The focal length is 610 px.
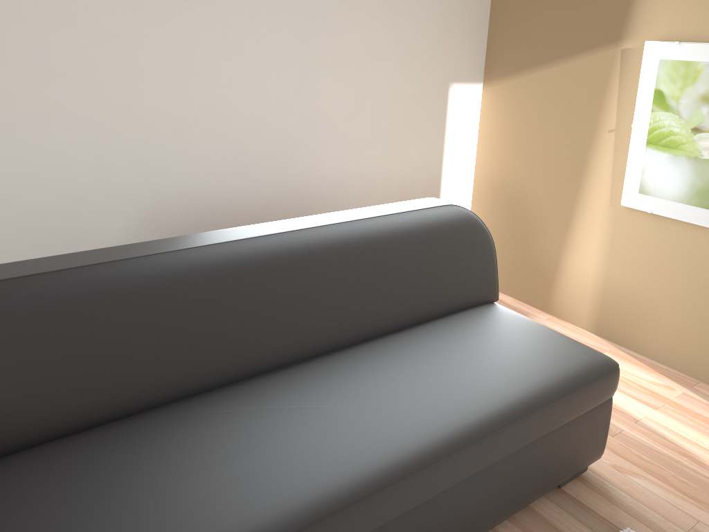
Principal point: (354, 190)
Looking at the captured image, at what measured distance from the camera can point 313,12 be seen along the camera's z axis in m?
2.95

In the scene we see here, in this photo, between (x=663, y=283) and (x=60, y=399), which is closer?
(x=60, y=399)

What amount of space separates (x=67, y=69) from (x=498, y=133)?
95.1 inches

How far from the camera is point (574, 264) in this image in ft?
11.1

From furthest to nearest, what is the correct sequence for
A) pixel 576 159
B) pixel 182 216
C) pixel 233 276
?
pixel 576 159 > pixel 182 216 > pixel 233 276

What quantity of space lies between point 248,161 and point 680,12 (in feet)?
6.95

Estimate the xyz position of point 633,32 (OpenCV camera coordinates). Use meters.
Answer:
(1.37, -0.78, 2.98)

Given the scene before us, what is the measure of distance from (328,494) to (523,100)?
2.67m

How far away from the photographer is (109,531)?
1.27m

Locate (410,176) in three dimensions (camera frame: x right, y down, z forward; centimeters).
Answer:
(33, -8, 358)

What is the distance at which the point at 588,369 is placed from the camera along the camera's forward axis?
2037mm

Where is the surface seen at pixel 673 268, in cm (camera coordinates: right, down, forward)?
(155, 38, 295)

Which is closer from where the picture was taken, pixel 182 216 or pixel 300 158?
pixel 182 216

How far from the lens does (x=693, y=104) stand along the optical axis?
277 cm

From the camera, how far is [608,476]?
2222 millimetres

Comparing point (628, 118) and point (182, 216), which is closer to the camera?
point (182, 216)

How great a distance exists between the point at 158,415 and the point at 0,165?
1236 mm

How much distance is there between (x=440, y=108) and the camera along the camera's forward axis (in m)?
3.60

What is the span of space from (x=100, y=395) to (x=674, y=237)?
2594mm

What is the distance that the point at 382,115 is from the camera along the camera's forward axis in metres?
3.35

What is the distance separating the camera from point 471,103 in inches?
148

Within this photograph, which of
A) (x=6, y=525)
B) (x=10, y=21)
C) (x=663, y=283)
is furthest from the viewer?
(x=663, y=283)

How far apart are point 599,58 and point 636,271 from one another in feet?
3.62
